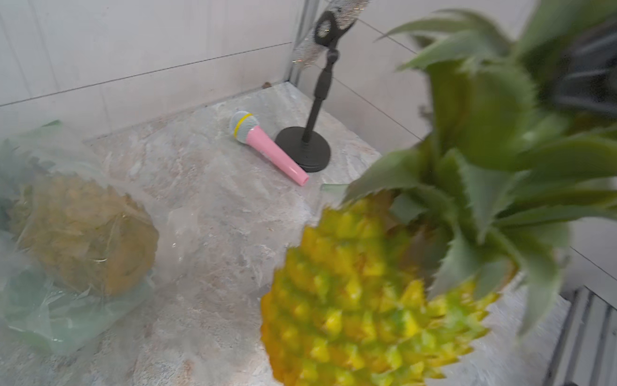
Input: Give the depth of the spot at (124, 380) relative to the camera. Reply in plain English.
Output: About 29.1 cm.
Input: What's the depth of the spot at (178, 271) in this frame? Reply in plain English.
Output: Looks like 38.2 cm.
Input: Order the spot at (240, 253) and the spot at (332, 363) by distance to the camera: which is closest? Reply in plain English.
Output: The spot at (332, 363) is closest.
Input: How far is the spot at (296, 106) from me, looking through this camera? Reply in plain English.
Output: The depth is 72.9 cm.
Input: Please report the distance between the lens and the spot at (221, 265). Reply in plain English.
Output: I'd estimate 41.1 cm.
